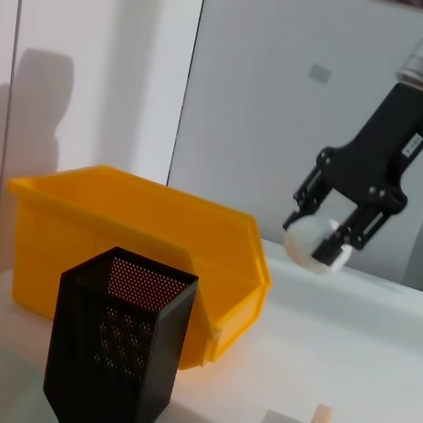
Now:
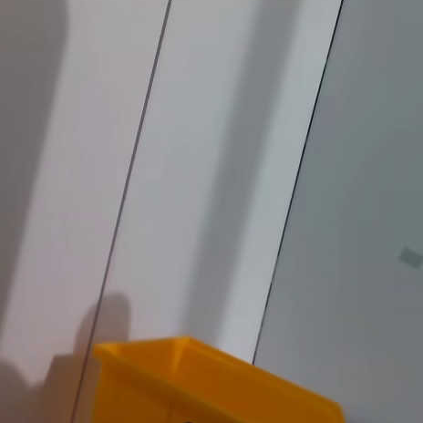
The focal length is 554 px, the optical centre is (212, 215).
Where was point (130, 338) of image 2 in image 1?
[44, 172]
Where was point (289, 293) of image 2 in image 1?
[201, 115]
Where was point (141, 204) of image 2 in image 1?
[37, 24]
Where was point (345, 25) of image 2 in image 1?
out of view
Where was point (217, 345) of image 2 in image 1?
[133, 171]
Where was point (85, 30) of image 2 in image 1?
out of view
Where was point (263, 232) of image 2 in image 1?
[172, 51]
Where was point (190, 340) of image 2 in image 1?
[108, 169]
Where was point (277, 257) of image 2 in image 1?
[187, 78]
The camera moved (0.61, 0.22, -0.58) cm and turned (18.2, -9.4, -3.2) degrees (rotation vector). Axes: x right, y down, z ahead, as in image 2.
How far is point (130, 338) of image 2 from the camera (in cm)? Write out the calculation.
Same point in image 1: (44, 172)
Lens distortion: small
Without the rotation = (44, 172) rotated by (-18.2, 9.4, 3.2) degrees = (135, 343)
Disparity in x = 135 - 130 = 5 px, too small to triangulate
Depth ≈ 59.9 cm
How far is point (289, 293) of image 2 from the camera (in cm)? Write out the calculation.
Same point in image 1: (201, 115)
Lens distortion: small
Without the rotation = (201, 115) rotated by (-18.2, 9.4, 3.2) degrees = (294, 295)
Disparity in x = 294 - 289 = 5 px, too small to triangulate
Depth ≈ 87.8 cm
